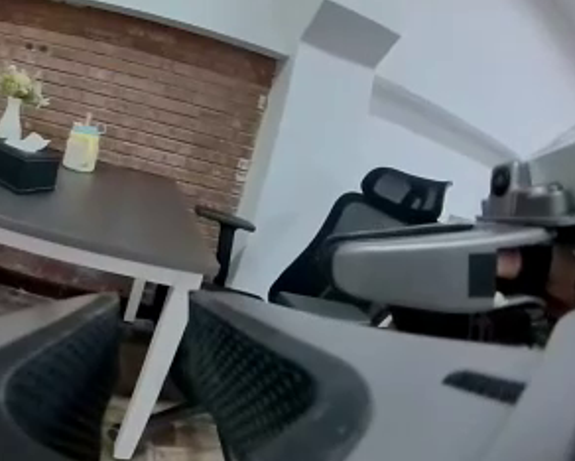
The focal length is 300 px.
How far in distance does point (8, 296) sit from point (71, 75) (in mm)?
1115

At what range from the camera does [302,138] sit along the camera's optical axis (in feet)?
4.281

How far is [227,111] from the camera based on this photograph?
1300 millimetres

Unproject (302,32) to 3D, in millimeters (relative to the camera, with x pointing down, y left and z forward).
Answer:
(-805, -121, 1128)

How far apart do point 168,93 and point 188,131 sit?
0.644ft

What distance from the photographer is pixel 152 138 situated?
1.176m

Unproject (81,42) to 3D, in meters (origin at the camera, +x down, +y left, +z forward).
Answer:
(-0.788, 0.812, 0.867)

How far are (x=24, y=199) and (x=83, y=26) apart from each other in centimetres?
92.5

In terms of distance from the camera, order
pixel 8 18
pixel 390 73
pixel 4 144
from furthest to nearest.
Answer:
pixel 390 73, pixel 8 18, pixel 4 144

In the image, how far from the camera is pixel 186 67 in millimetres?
1136

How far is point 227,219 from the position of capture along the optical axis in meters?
1.102

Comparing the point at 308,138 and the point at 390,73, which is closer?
the point at 308,138

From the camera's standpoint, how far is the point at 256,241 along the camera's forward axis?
138.0cm

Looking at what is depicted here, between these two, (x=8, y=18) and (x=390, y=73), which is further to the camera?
(x=390, y=73)

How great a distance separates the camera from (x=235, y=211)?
1499 millimetres

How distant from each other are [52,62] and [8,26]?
0.280 m

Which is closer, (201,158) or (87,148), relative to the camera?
(87,148)

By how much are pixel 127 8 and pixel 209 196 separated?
934 millimetres

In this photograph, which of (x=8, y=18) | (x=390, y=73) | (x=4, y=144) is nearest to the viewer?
(x=4, y=144)

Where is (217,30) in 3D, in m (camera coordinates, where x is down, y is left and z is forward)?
(-0.811, 0.228, 1.031)

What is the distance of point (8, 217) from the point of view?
1.290 ft

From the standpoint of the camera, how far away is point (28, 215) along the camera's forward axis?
0.439 m

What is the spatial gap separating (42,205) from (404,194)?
3.959 ft
